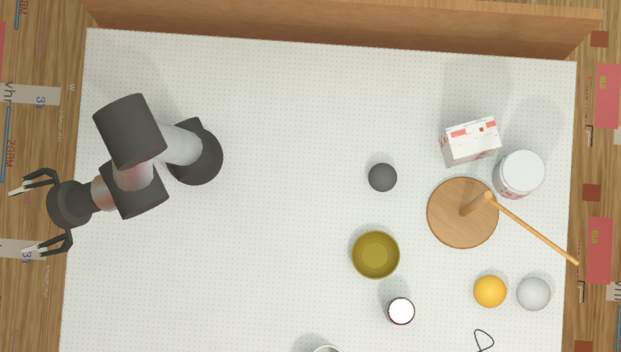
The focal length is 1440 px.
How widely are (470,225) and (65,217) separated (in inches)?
32.20

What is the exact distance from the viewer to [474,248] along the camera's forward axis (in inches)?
111.21

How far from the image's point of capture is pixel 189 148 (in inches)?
100.49

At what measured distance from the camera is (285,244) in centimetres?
282.7

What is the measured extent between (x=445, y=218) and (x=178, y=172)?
21.18 inches

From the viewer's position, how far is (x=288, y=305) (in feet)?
9.24

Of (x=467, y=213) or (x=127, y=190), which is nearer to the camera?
(x=127, y=190)

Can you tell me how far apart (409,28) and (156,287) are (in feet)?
2.36

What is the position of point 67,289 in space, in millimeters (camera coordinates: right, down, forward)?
(-477, 222, 2821)

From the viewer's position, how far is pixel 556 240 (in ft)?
9.27

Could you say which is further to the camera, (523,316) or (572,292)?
(572,292)

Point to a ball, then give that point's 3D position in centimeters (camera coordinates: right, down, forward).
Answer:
(382,177), at (14.0, 0.4, 278.2)

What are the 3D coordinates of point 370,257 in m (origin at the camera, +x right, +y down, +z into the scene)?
(0.119, 0.160, 2.820)

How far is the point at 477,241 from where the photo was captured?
9.226 ft

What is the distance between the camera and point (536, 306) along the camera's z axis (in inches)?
108.52

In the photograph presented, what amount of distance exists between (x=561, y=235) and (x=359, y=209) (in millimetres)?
400

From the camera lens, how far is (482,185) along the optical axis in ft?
9.26

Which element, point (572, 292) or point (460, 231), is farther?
point (572, 292)
